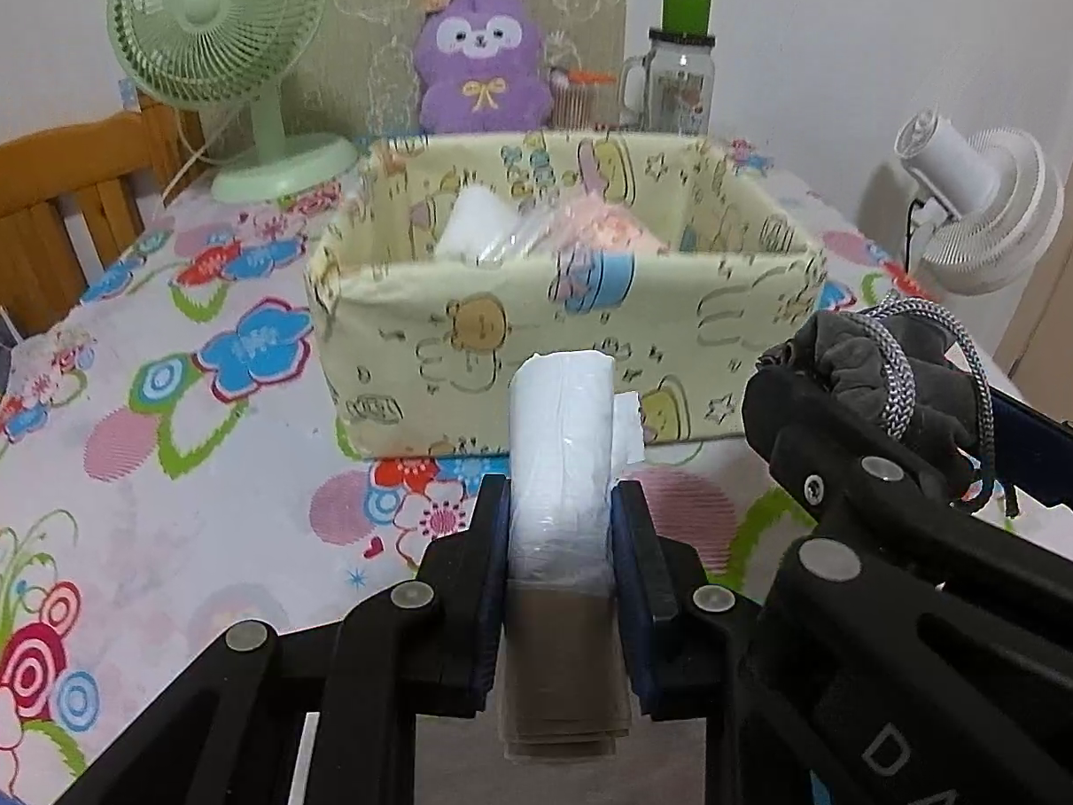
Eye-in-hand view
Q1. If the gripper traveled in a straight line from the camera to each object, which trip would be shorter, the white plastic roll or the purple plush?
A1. the white plastic roll

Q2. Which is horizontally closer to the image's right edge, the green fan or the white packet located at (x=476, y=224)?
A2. the white packet

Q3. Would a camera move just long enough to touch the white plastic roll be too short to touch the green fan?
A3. yes

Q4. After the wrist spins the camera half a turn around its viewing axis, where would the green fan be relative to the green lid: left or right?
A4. right

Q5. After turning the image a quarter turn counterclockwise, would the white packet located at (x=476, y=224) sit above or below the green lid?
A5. below

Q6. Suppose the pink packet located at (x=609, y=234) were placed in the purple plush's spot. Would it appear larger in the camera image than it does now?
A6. no

